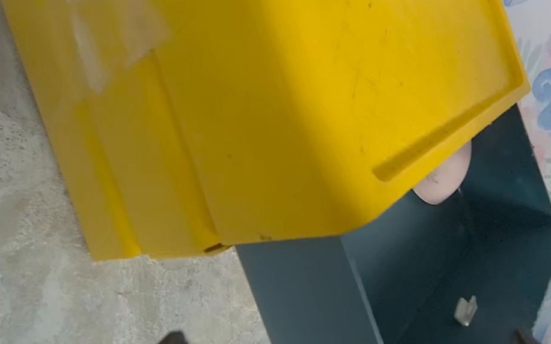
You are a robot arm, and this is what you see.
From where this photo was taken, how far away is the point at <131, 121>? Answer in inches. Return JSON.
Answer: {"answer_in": 7.1}
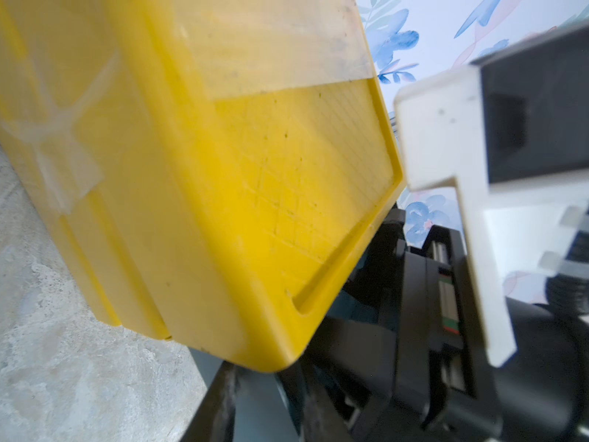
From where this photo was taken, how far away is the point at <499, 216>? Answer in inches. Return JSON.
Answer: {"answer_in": 2.8}
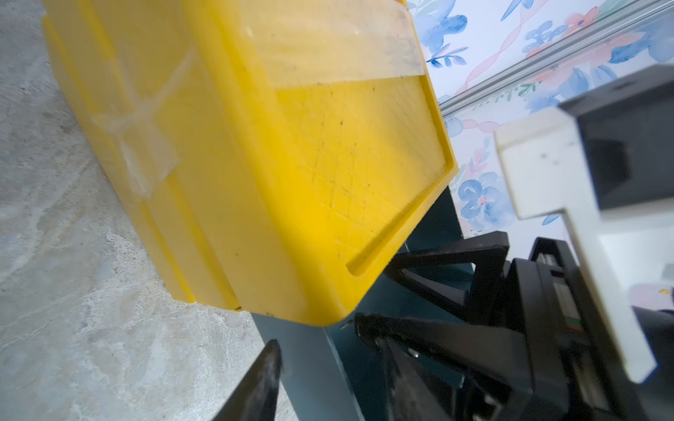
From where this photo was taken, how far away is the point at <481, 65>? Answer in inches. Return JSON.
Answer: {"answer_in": 23.0}
